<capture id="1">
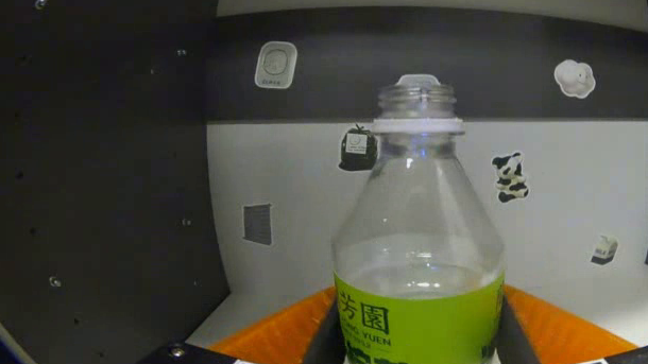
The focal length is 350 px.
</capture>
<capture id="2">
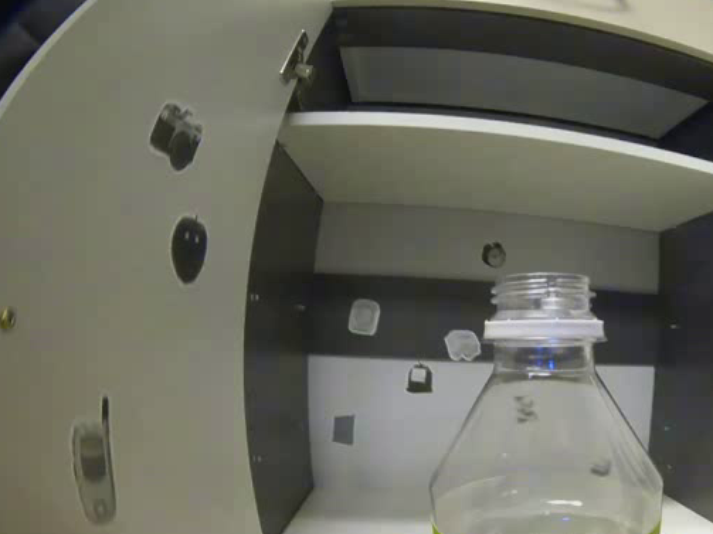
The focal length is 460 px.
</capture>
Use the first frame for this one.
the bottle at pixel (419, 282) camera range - 9 centimeters
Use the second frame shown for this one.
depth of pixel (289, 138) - 43 centimeters
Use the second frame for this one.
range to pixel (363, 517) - 46 centimeters
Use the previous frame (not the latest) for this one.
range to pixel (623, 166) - 24 centimeters
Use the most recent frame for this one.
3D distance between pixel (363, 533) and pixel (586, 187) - 51 centimeters
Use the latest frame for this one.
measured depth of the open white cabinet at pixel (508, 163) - 44 centimeters
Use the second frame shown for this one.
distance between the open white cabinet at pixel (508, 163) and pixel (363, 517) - 47 centimeters
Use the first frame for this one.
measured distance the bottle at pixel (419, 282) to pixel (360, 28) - 26 centimeters
